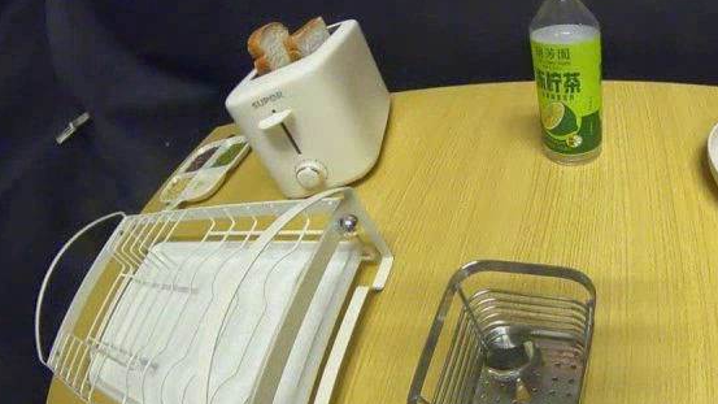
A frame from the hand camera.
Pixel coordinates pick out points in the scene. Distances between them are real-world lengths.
Operator: Compute the norm of the vector from pixel (422,289) to pixel (252,194).
Robot: Approximately 32.6 cm.
Operator: How far is pixel (252,194) from me, looking through this camera?
Robot: That's 56.8 cm.
Operator: Is pixel (351,122) at less than 80 cm from the camera? (Y/N)
Robot: Y
Operator: Quick one: pixel (584,281) nearer the lens than pixel (287,373)? (Y/N)
Robot: Y
Operator: Pixel (584,281) is how far from pixel (287,373)?
Robot: Just about 23.5 cm.
